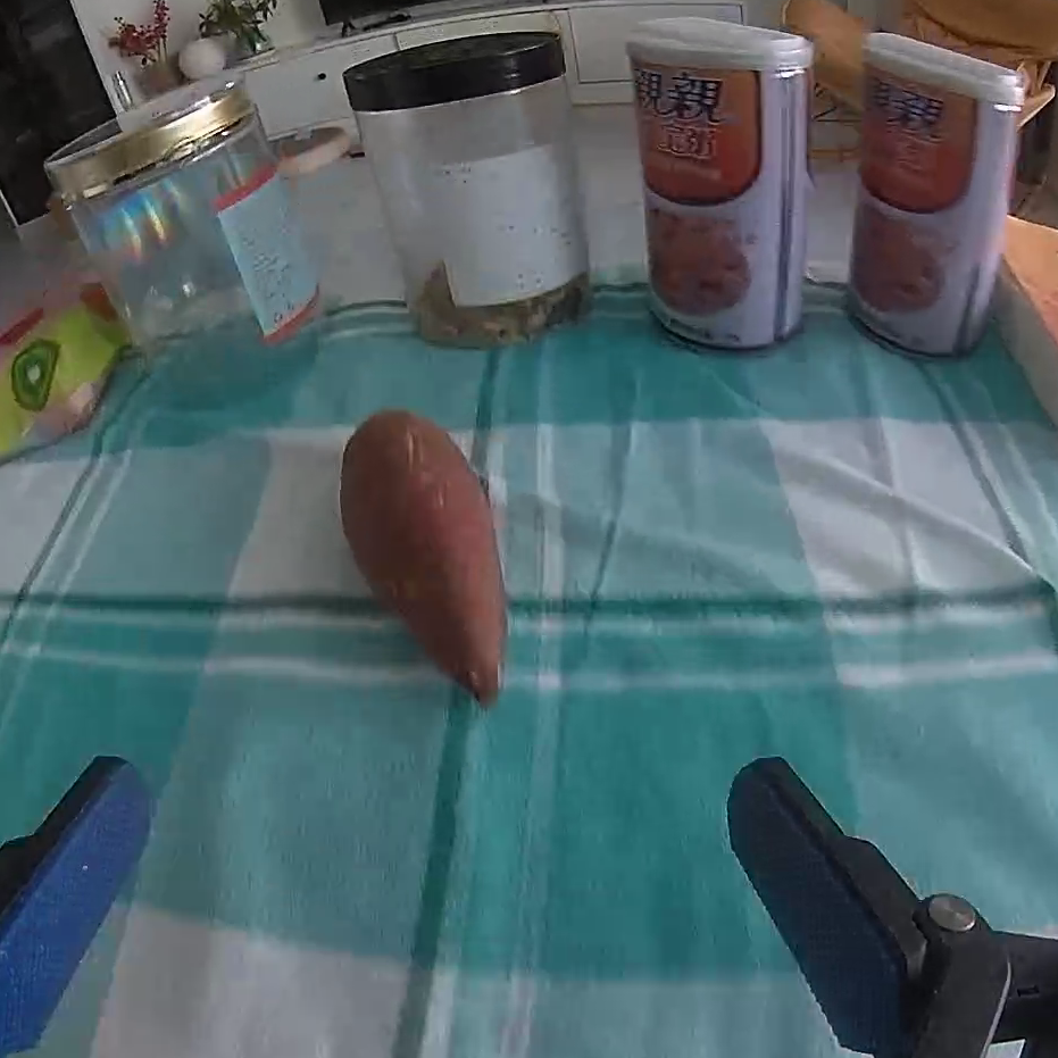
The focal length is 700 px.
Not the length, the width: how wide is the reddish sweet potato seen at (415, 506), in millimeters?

34 mm

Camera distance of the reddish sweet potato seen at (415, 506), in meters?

0.174 m

